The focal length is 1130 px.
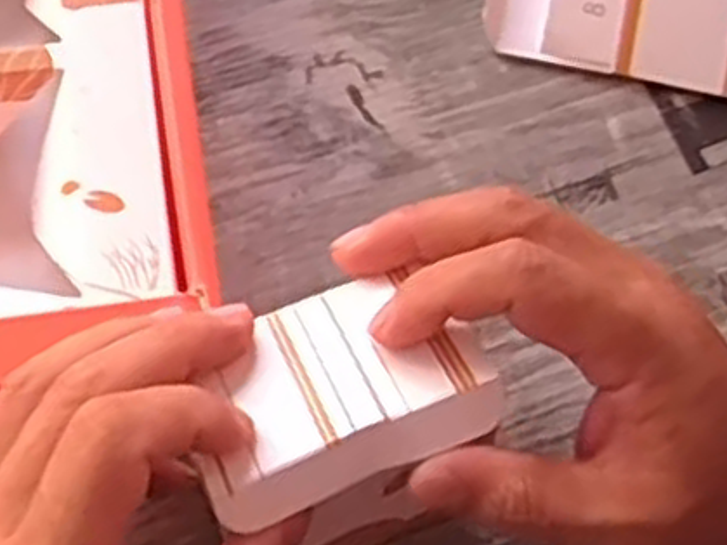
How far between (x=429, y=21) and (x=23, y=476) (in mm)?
267

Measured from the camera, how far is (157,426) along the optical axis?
10.87 inches

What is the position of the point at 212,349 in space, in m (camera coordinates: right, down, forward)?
(-0.042, 0.020, 0.313)

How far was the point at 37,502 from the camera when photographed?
271 mm

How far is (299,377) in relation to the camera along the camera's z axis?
319 mm

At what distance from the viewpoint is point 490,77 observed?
1.517 ft

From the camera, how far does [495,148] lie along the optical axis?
45.1 cm

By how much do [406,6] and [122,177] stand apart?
0.499 ft

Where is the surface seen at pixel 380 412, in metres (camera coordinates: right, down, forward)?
(0.004, 0.037, 0.310)

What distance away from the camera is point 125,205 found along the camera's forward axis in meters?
0.389

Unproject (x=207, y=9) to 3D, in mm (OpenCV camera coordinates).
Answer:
(-65, -110, 462)

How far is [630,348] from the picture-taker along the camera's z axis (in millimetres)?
308

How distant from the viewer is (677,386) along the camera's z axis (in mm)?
308

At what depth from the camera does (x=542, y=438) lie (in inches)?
16.31
